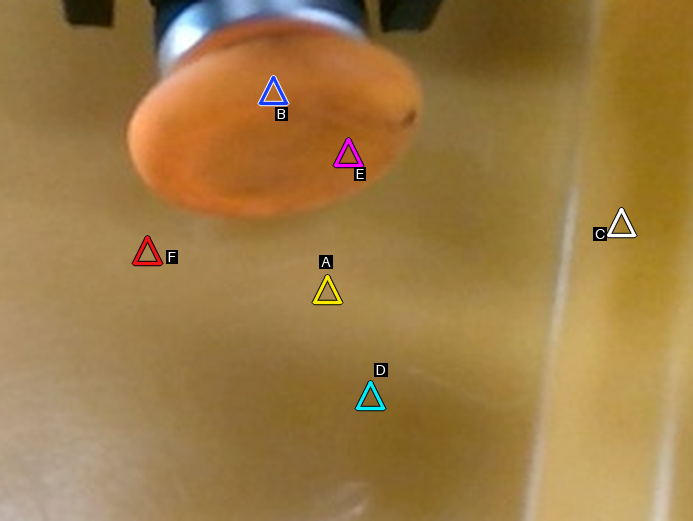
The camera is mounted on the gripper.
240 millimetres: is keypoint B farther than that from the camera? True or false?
false

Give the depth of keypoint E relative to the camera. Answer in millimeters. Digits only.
148

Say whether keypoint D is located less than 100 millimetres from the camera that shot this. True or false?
false

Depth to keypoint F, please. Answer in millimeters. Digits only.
174

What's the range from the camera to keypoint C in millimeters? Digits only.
169

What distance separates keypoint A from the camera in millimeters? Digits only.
174

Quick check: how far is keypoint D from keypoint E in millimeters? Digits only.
42

